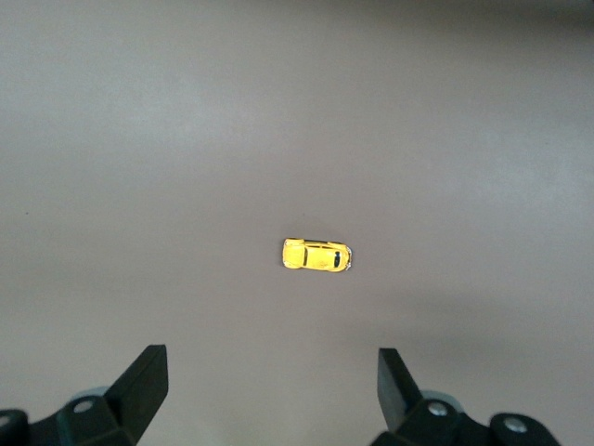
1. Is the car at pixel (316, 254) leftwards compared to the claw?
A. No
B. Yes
A. No
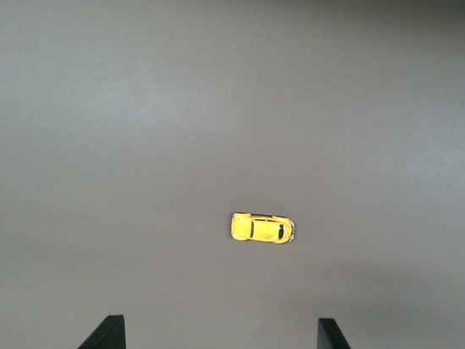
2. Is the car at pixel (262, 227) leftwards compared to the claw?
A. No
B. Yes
A. No
